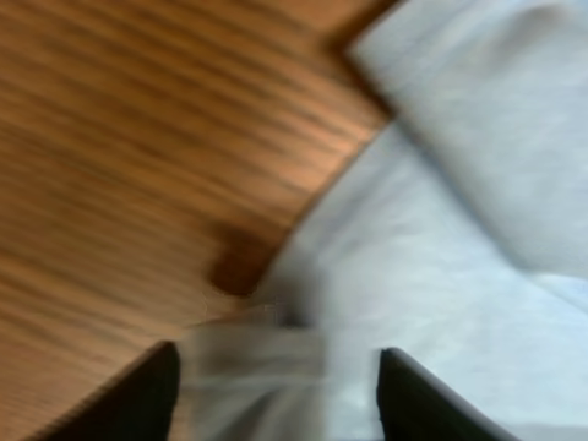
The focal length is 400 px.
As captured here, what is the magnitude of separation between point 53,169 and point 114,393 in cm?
8.3

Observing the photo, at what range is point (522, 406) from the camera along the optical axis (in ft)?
0.512

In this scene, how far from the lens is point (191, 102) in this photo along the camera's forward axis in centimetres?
12.0

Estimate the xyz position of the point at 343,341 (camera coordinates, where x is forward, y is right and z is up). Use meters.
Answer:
(0.142, 0.018, -0.043)

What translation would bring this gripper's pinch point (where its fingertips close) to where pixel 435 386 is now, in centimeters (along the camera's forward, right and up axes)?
(-2.2, 3.0, 0.4)

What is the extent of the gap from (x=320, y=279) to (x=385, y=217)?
0.030 meters

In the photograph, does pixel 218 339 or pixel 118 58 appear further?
pixel 218 339

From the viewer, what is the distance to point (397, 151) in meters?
0.129

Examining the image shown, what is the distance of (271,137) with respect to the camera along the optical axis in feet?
0.408

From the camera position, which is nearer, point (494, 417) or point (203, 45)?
point (203, 45)

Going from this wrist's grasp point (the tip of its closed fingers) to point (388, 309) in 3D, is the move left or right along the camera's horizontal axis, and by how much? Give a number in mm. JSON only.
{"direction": "right", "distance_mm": 38}

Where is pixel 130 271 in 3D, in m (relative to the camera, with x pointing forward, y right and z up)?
(0.130, -0.054, -0.017)

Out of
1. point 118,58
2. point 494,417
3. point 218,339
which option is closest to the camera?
point 118,58

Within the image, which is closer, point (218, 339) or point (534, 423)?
point (218, 339)

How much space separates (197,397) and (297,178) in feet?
0.277

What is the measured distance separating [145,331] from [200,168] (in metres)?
0.060

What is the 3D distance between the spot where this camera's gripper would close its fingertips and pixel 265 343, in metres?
0.043

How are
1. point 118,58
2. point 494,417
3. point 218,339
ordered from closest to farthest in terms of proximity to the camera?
point 118,58, point 218,339, point 494,417

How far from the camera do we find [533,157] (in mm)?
129

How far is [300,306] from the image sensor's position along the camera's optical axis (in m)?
0.137

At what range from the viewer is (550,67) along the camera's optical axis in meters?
0.125

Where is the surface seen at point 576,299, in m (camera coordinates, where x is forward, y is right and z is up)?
(0.147, 0.103, -0.029)

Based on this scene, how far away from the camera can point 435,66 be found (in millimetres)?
122

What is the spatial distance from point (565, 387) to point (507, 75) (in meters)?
0.121

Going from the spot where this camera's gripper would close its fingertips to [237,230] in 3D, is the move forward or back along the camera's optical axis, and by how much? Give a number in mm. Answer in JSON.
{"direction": "forward", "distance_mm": 35}

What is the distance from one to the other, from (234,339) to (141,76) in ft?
0.293

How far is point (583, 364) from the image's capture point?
6.07 inches
